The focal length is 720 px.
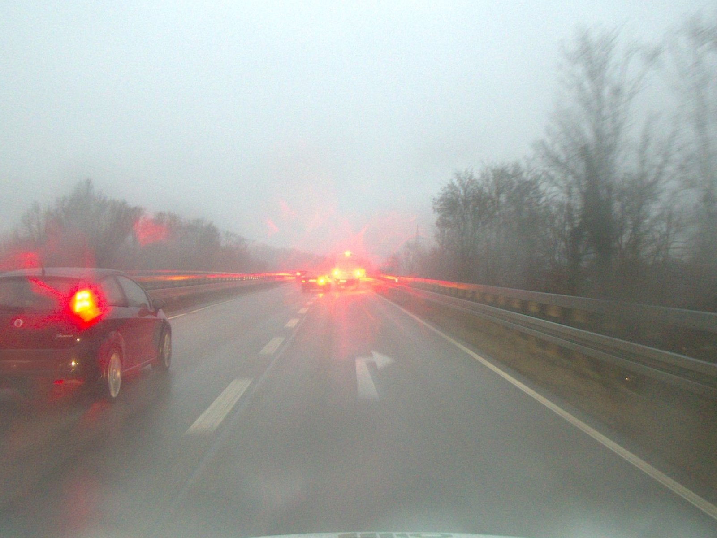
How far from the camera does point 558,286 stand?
95.4 feet

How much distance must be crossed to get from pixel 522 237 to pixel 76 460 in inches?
1039

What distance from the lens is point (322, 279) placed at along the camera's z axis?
48852mm

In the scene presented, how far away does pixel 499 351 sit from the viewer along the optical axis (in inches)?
520

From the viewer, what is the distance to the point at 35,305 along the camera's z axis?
6584 mm

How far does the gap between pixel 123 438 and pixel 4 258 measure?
1.83 meters

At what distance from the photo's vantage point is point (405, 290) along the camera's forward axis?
137 ft

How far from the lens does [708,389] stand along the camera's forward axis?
21.1 ft

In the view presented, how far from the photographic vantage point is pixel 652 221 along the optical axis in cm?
2187

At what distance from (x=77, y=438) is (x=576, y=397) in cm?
539

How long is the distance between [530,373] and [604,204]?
1119 cm

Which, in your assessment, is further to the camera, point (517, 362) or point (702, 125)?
point (702, 125)

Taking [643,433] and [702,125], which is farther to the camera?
[702,125]

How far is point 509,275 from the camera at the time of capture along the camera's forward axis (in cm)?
3299

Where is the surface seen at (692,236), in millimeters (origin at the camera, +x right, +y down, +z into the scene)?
(7722, -712, 16744)

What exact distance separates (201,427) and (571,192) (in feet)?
55.0

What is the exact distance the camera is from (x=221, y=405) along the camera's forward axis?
314 inches

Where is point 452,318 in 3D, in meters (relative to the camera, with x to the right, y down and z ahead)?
(2.73, 1.38, 20.91)

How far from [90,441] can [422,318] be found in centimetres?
1622

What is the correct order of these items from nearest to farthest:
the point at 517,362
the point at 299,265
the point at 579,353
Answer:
the point at 579,353 < the point at 517,362 < the point at 299,265

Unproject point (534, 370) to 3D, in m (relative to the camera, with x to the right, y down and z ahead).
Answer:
(2.61, 1.43, 10.71)

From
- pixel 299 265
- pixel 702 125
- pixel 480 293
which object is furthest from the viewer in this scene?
pixel 299 265

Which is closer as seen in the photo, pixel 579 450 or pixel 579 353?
pixel 579 450
